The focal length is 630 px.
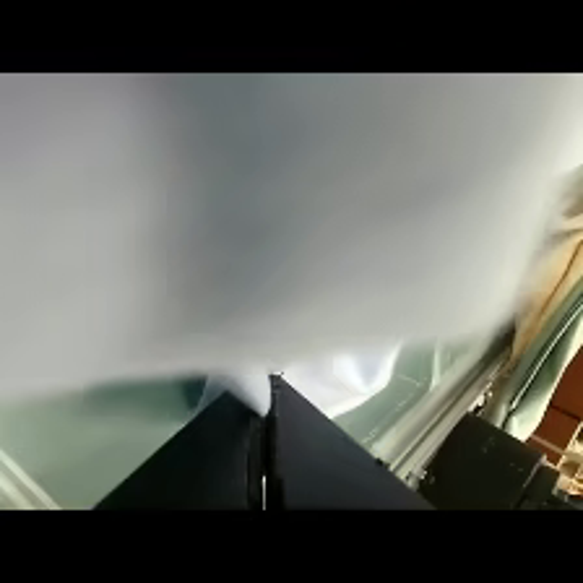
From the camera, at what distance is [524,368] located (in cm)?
59.9

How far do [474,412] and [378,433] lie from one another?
0.659 feet

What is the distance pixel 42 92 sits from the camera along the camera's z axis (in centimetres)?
11.7

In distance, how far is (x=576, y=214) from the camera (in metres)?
0.500

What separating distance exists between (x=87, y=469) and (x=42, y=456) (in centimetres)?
2.0

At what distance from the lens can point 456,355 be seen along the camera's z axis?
0.465 metres

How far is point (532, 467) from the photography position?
19.24 inches

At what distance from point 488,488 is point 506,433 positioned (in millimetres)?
56

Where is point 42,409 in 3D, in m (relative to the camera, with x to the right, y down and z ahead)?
(-0.057, 0.027, 0.157)

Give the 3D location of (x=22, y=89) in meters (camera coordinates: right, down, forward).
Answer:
(-0.045, -0.038, 0.113)

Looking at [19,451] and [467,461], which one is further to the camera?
[467,461]

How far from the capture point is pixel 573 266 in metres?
0.540

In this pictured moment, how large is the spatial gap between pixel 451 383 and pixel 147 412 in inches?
13.95

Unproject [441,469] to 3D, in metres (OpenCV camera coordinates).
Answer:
(0.136, 0.136, 0.503)

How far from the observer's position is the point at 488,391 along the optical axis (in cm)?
58.5

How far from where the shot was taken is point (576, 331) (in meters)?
0.588

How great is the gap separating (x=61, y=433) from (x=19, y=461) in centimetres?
1.2

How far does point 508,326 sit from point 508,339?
32 millimetres

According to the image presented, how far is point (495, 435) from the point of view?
1.685 ft

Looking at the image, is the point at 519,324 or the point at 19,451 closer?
the point at 19,451
